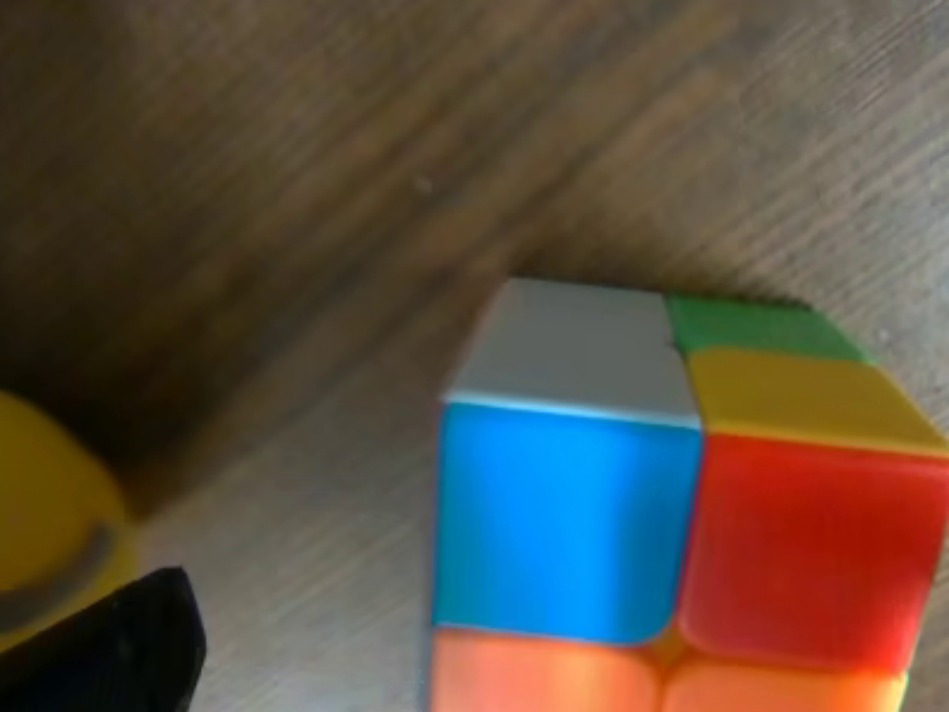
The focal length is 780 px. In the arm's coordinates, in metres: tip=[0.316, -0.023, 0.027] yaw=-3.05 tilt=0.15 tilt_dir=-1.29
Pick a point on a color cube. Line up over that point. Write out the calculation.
Color cube: pixel (698, 473)
Where the gripper would land: (576, 613)
Offset right in the picture ~ 0.012 m
Offset up in the picture ~ 0.026 m
Picture right, in the arm's axes = (cos(yaw), sin(yaw)) = (cos(-3.05), sin(-3.05)) = (-0.996, -0.091)
Picture up, in the arm's axes = (-sin(yaw), cos(yaw)) = (0.091, -0.996)
Move = offset right * picture right + offset up * picture up = 0.012 * (-0.996, -0.091) + 0.026 * (0.091, -0.996) = (-0.010, -0.027) m
Goal = tip + move = (0.316, -0.023) + (-0.010, -0.027) = (0.306, -0.050) m
Distance to move = sqrt((-0.010)**2 + (-0.027)**2) = 0.029 m
Already lined up (within 0.02 m)? 0.029 >= 0.02, so no
